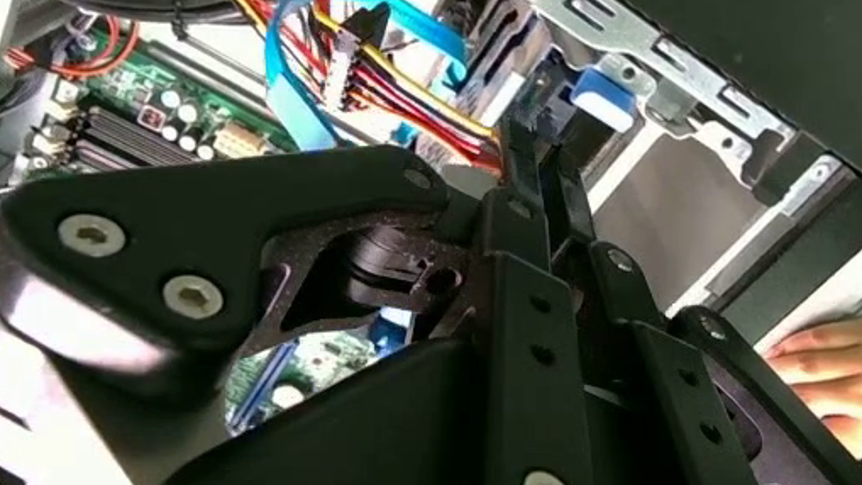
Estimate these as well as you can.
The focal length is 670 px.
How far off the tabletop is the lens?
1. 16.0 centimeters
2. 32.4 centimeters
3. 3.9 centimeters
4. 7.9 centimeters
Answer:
2.
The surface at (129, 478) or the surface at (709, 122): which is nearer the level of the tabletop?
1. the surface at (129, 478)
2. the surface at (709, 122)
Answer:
2.
